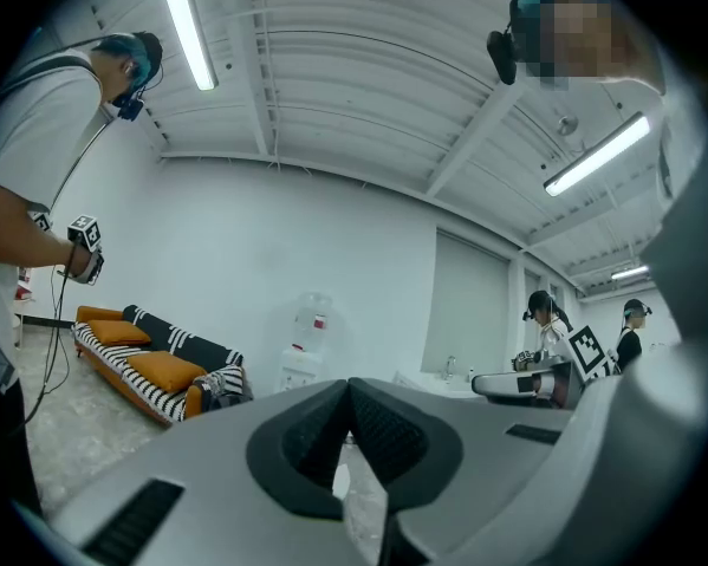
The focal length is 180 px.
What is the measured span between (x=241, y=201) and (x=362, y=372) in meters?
2.17

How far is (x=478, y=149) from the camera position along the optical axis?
1311 mm

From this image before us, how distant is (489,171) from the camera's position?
58.80 inches

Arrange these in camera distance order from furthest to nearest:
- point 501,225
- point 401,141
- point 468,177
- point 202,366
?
point 501,225 > point 468,177 > point 401,141 > point 202,366

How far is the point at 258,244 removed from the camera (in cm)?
159.6

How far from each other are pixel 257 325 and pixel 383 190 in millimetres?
2025

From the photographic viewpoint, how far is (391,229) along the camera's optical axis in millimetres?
1907

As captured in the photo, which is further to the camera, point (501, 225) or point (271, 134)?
point (501, 225)

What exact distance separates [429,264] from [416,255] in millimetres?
179

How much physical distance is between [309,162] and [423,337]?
222.4cm

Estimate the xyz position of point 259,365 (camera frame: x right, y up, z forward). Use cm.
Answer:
(-82.6, -73.2, 135.8)

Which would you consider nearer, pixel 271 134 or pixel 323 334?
pixel 323 334

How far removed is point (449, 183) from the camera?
1823 mm

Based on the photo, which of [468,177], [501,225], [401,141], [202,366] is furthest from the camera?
[501,225]

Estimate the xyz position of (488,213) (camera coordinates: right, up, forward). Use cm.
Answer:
(185.3, 95.7, 205.8)

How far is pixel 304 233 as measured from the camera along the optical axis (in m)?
1.71

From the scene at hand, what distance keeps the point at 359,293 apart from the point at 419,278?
0.67 m

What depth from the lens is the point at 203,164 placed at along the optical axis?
167.5 cm

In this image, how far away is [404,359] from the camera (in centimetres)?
161.0

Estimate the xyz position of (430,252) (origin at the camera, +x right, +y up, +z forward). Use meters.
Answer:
(0.879, 0.352, 1.951)

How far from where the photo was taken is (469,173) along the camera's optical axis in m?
1.60

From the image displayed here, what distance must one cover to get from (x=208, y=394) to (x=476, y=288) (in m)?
2.97

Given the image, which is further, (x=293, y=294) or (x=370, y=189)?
(x=370, y=189)
